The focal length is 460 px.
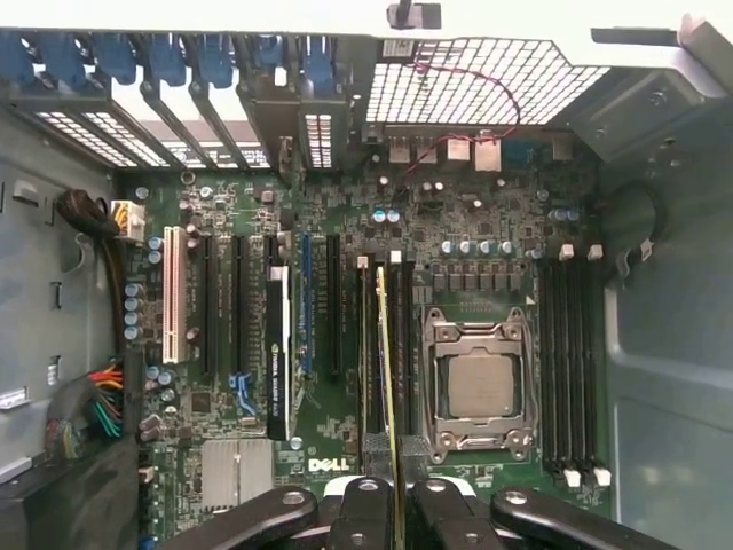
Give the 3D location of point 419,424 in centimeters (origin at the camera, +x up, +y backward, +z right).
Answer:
(-9.5, -30.1, 3.7)

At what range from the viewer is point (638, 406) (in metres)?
0.283

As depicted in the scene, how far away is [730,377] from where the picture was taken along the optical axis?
218 mm

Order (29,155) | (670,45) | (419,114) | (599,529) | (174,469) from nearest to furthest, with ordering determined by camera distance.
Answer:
(599,529) → (670,45) → (29,155) → (419,114) → (174,469)

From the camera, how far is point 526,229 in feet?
1.031

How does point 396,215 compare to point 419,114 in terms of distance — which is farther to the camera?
point 396,215

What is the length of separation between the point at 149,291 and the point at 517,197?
0.255 m

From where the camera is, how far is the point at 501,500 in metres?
0.101

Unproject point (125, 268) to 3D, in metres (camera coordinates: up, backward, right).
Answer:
(0.008, -0.292, -0.155)

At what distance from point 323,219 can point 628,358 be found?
0.221m

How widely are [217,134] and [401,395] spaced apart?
193mm

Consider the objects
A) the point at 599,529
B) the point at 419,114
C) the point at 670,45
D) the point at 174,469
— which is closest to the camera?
the point at 599,529

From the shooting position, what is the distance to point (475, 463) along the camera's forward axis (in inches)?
11.94

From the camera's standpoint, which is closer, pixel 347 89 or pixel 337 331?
pixel 347 89

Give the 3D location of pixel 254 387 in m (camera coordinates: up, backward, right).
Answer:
(-0.069, -0.295, -0.071)

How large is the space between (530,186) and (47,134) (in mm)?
290

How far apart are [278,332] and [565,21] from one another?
0.603ft

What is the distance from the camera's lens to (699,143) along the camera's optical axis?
0.224 metres

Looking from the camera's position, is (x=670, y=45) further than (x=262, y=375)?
No

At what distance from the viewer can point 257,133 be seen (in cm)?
23.4

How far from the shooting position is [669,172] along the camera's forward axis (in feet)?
0.832

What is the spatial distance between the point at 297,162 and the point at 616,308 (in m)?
0.235

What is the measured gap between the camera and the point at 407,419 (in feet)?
0.982
